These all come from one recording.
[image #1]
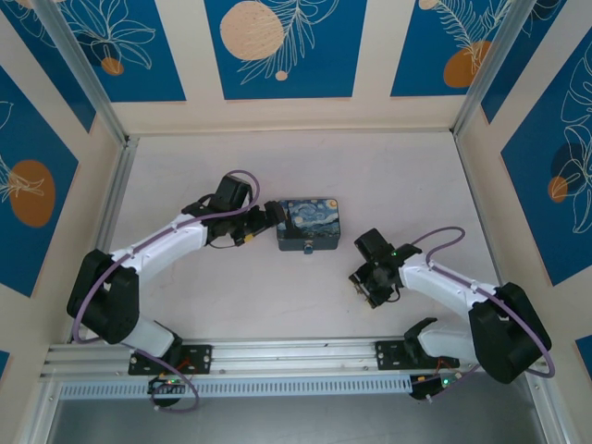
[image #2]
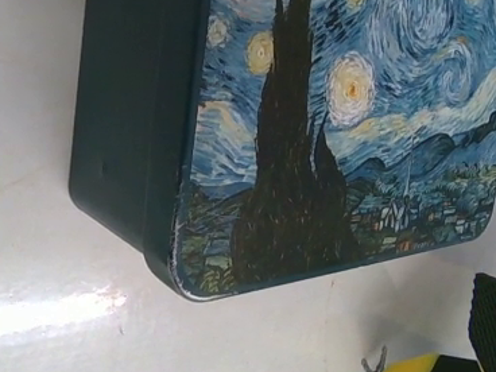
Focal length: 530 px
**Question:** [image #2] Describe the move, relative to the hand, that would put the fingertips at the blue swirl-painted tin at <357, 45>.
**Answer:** 47 mm to the right, 17 mm up, 88 mm forward

